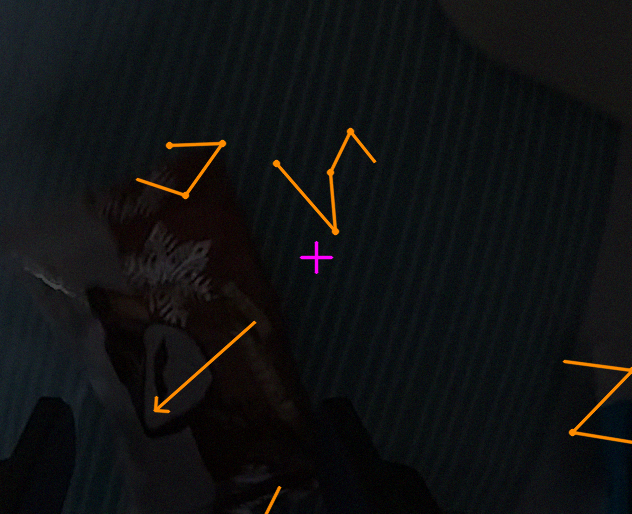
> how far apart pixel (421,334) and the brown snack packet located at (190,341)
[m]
0.053 meters
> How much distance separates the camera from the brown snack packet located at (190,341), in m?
0.119 meters
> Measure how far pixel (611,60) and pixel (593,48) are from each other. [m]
0.005 meters
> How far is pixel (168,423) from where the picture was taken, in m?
0.123 meters
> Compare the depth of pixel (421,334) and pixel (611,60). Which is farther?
Pixel (421,334)
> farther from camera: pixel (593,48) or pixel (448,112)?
Pixel (448,112)
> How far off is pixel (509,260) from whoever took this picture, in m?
0.137 meters
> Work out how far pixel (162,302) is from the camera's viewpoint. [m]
0.121 meters
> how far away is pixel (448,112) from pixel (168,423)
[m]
0.095 meters
